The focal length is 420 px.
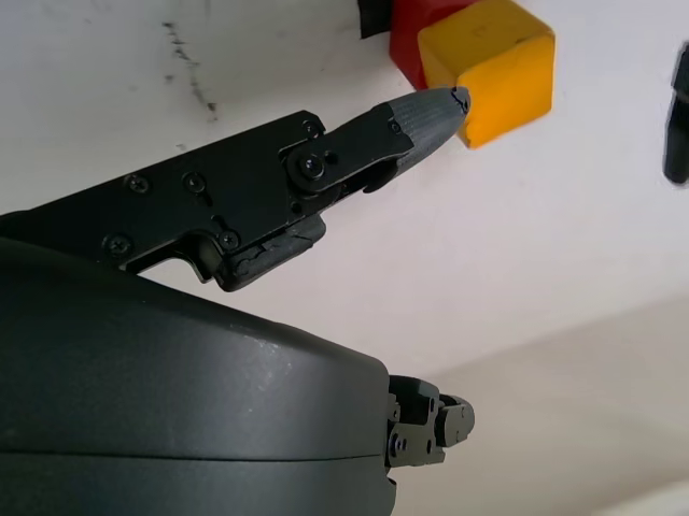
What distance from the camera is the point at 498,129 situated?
20.9 cm

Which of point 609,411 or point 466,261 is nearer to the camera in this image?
point 466,261

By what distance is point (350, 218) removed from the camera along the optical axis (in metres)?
0.38

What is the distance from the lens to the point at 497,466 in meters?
0.67

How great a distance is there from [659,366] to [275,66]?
0.79m

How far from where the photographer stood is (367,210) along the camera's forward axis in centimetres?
37.3

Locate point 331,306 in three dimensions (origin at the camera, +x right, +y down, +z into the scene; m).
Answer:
(-0.025, 0.054, 0.475)

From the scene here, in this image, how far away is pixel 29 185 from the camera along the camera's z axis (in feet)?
0.88

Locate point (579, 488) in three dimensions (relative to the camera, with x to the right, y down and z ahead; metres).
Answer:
(0.351, 0.357, 0.650)

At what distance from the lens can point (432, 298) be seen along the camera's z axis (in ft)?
1.68

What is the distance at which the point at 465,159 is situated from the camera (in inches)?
13.79

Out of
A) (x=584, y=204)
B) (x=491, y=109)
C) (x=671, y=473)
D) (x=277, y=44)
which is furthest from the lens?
(x=671, y=473)

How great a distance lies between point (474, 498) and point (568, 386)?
0.24 meters

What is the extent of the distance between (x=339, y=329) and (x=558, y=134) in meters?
0.32

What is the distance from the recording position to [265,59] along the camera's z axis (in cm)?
25.0

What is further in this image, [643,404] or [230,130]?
[643,404]

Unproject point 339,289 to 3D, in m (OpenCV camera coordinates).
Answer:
(-0.015, 0.033, 0.454)

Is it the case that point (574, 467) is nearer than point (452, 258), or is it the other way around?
point (452, 258)

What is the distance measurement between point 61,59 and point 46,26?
16 millimetres

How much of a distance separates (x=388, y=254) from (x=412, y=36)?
233 mm

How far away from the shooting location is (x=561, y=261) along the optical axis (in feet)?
1.65

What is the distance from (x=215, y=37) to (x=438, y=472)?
665 millimetres

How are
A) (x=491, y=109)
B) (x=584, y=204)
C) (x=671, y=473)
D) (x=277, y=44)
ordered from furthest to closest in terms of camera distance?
(x=671, y=473)
(x=584, y=204)
(x=277, y=44)
(x=491, y=109)
